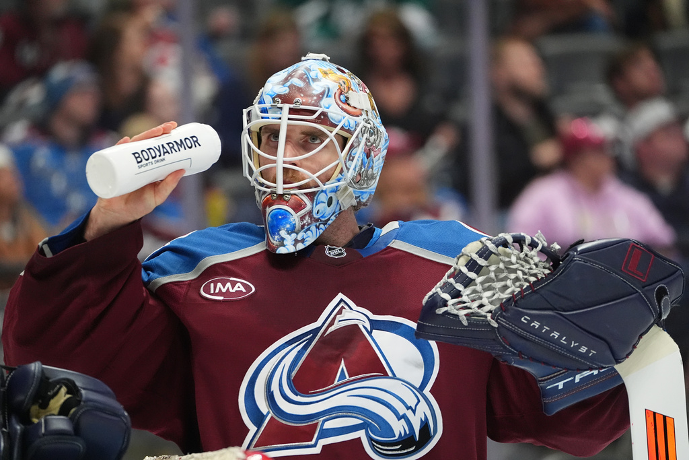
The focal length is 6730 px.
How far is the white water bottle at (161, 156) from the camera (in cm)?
1033.0
